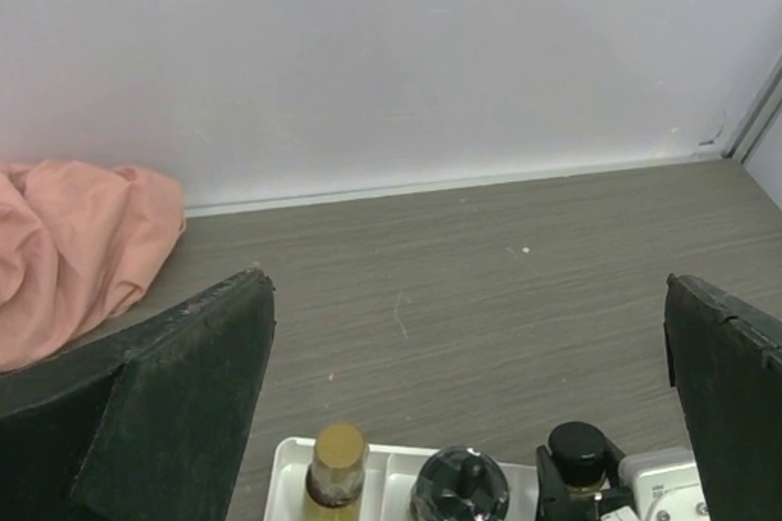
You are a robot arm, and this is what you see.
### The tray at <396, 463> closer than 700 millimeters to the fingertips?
yes

